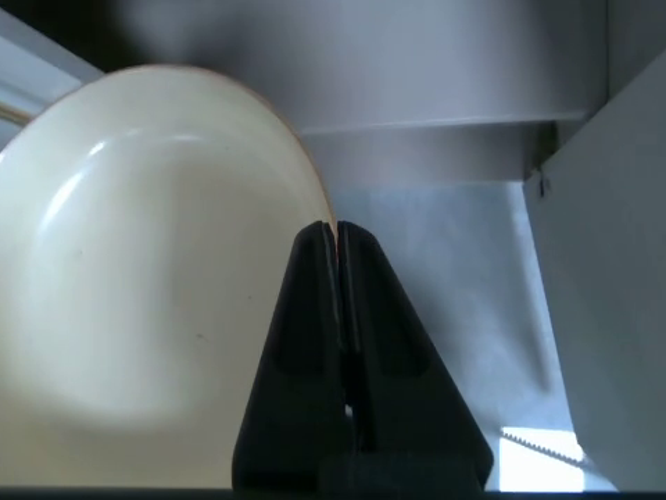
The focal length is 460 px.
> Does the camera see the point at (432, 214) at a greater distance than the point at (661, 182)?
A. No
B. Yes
B.
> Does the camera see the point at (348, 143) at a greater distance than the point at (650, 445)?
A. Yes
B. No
A.
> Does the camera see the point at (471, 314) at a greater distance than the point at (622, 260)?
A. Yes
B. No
A.
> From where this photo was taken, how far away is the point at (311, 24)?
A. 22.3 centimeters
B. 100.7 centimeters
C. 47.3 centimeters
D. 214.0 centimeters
C.
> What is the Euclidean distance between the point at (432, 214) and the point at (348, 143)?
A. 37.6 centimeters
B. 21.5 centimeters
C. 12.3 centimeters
B.
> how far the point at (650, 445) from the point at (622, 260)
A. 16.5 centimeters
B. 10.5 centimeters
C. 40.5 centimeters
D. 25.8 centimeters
A.
